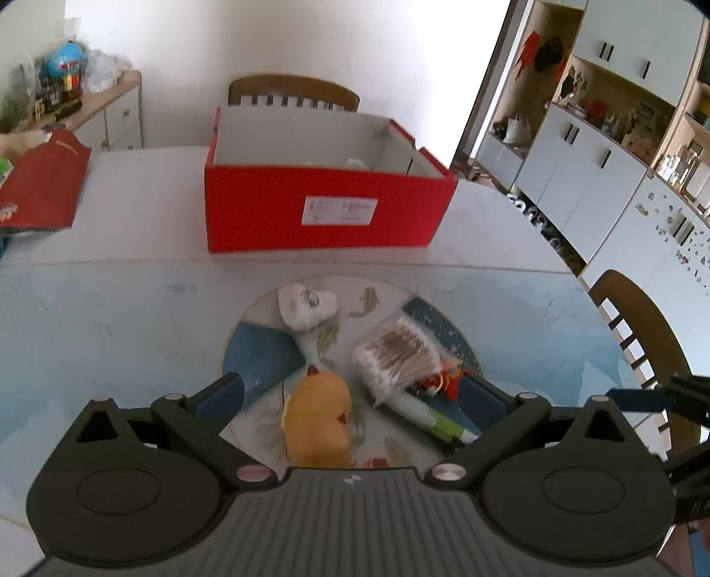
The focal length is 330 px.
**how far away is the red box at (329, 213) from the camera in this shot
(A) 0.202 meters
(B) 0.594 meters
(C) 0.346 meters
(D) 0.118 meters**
(C)

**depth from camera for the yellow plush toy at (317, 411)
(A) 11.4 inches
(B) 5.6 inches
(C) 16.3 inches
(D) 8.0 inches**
(D)

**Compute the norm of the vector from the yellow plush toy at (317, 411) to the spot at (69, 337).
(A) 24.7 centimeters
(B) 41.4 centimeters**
(A)

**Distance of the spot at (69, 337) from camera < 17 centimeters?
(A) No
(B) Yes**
(A)

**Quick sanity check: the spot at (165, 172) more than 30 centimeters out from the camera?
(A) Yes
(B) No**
(A)

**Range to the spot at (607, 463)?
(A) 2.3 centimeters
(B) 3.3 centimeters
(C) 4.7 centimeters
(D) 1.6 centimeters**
(C)

